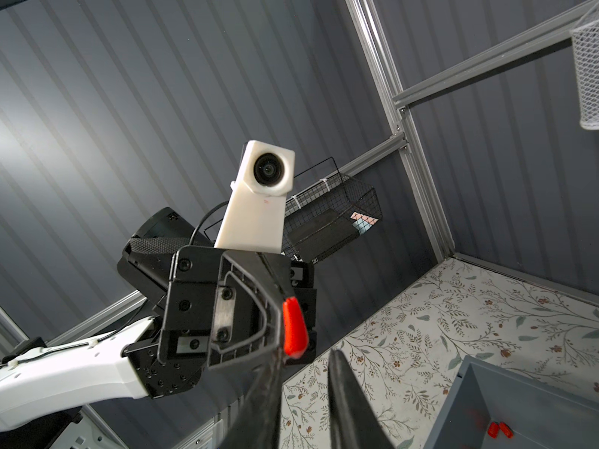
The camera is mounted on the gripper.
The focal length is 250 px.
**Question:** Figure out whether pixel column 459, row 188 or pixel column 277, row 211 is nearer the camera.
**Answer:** pixel column 277, row 211

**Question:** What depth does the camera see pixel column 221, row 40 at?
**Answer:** 22.1 in

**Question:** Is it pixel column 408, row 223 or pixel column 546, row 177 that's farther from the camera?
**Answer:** pixel column 408, row 223

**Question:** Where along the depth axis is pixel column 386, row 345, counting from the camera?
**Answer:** 23.9 in

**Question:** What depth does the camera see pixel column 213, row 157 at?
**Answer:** 23.5 in

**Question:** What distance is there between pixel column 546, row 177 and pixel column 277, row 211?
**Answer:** 22.0 in

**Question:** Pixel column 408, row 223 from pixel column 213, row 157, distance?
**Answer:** 22.9 in

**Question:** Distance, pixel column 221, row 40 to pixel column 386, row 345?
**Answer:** 30.0 in

